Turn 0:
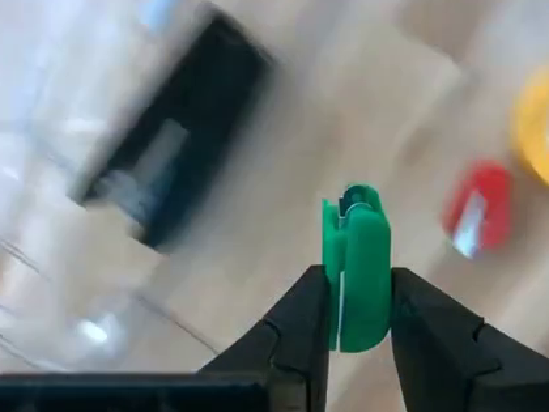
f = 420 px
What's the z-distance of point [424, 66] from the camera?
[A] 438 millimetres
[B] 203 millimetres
[B]
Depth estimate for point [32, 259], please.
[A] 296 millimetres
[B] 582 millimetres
[A]
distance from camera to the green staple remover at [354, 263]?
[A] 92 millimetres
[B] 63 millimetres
[A]
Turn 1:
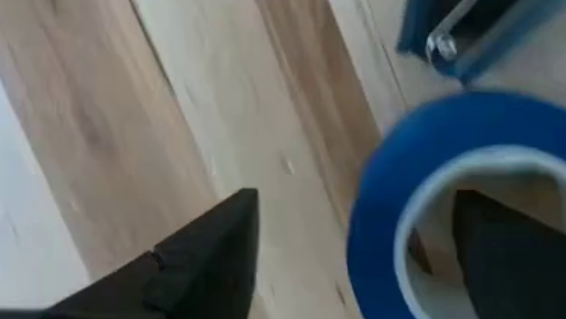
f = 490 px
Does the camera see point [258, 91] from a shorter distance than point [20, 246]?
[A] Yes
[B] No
[A]
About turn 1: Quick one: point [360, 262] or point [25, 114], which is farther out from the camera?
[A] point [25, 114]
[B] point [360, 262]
[A]
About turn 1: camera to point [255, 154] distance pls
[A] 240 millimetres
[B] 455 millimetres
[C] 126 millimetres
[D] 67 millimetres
[C]
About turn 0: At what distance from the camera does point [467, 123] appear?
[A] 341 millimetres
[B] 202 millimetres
[B]
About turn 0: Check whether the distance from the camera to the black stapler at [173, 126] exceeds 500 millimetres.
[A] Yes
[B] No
[B]
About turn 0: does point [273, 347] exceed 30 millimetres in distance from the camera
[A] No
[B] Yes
[B]
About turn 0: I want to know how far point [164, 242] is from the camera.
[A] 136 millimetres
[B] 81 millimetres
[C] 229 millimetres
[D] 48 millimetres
[C]
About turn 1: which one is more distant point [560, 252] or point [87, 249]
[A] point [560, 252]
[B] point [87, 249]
[B]
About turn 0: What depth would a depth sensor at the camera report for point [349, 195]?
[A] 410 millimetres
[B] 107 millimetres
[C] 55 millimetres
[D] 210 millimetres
[B]
